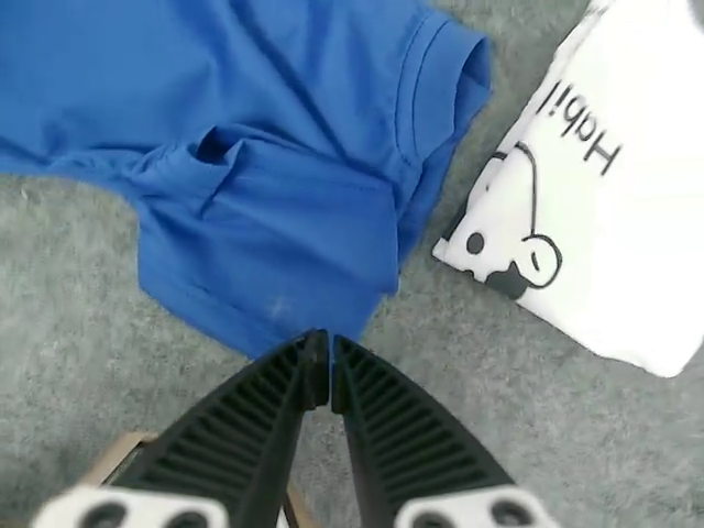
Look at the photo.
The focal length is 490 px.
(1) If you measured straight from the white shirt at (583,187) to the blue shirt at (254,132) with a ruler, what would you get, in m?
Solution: About 0.169 metres.
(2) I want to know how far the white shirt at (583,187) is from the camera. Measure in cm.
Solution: About 25.9 centimetres.
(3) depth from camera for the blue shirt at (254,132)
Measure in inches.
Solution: About 9.0 inches.
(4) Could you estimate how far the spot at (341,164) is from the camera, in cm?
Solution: About 23.7 centimetres.
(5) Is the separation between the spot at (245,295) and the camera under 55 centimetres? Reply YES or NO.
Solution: YES.
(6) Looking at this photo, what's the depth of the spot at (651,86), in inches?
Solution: About 10.0 inches.
